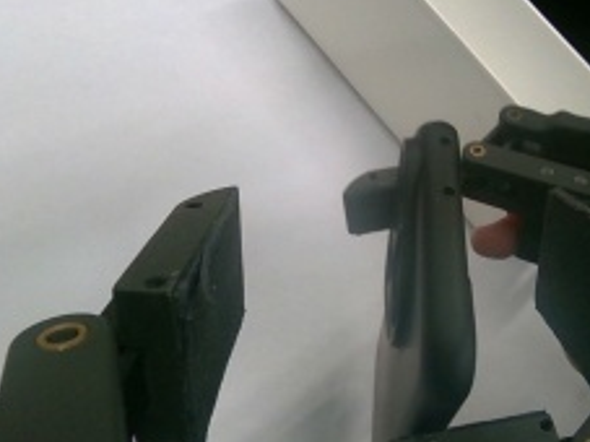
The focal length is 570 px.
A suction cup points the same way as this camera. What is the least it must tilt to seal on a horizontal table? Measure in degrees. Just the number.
36

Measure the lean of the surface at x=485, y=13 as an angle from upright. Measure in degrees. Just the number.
1

